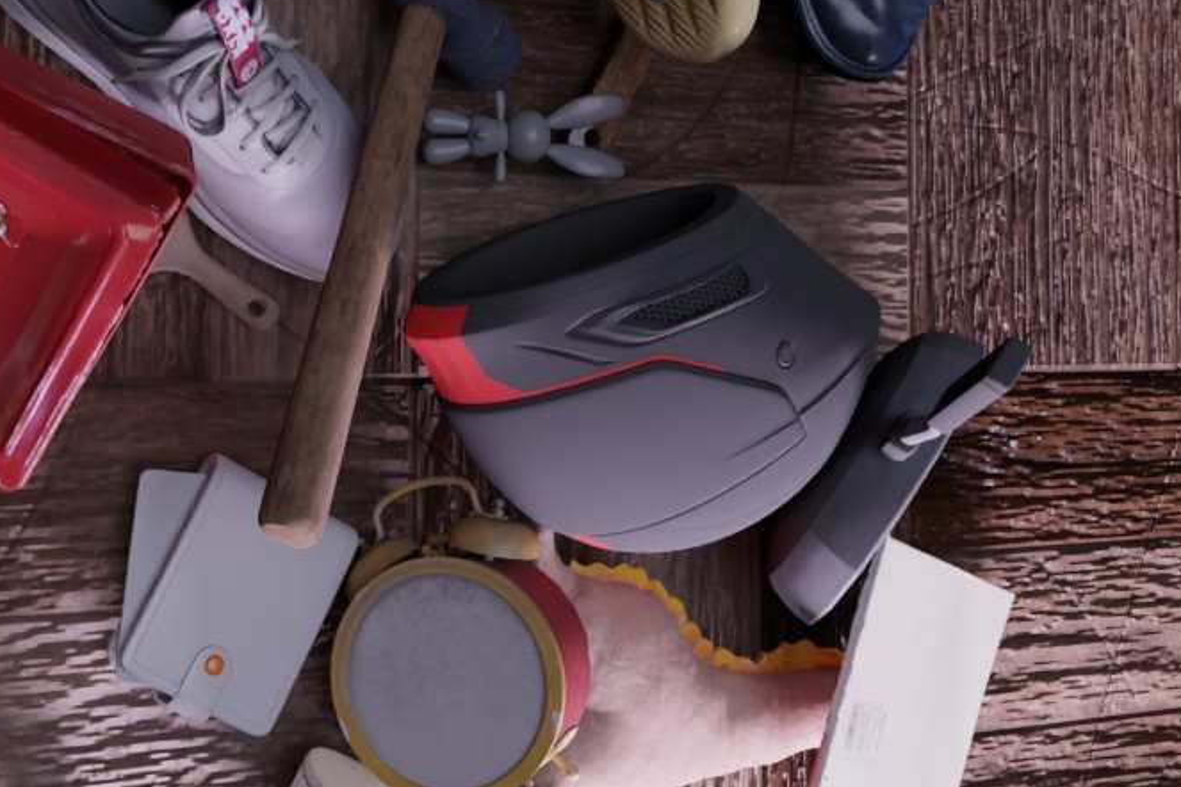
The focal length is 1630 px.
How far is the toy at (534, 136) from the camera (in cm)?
87.4
